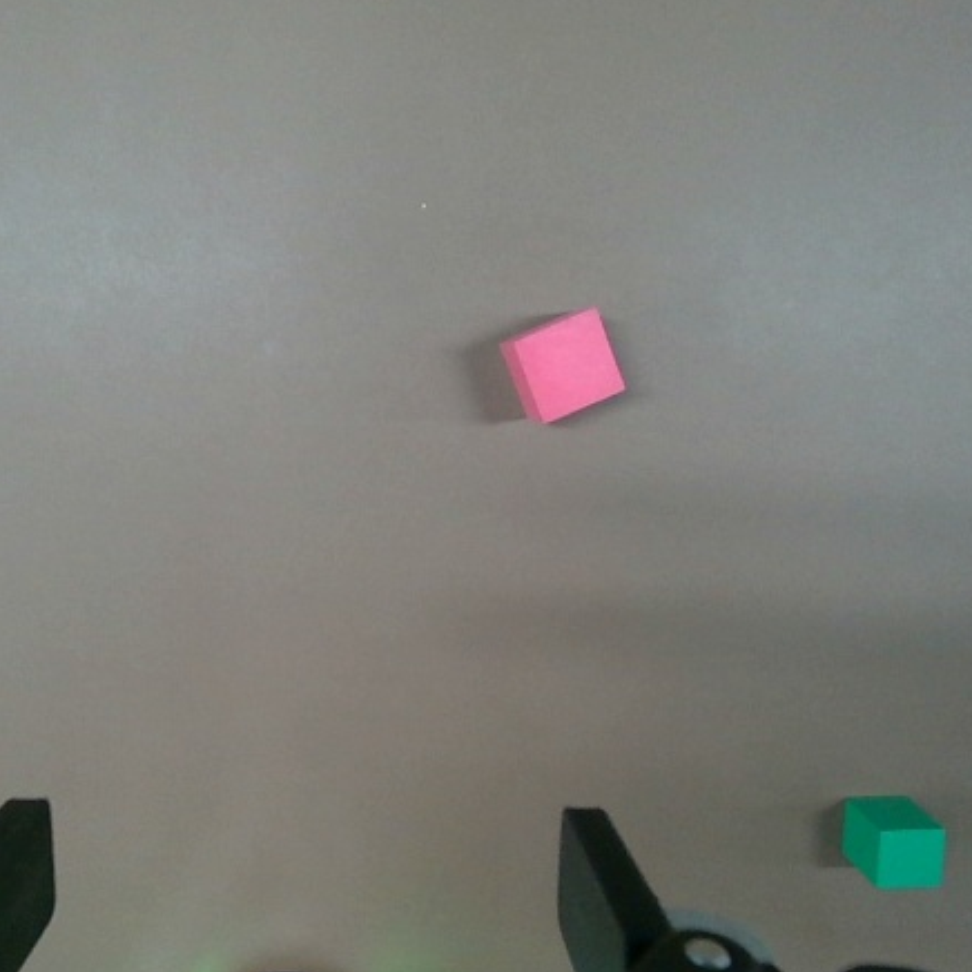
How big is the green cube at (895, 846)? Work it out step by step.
True size ≈ 7.1 cm
Endpoints: (895, 796), (895, 888)
Apparent size = 888 − 796 = 92 px
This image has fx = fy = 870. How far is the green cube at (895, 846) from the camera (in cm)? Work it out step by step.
Depth = focal length × true size / apparent size = 870 × 7.1 / 92 = 67.1 cm
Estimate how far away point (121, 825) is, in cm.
71.9
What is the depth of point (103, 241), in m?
0.626
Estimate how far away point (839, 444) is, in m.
0.643
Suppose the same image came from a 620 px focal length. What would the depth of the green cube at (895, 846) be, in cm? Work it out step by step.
Depth = focal length × true size / apparent size = 620 × 7.1 / 92 = 47.8 cm
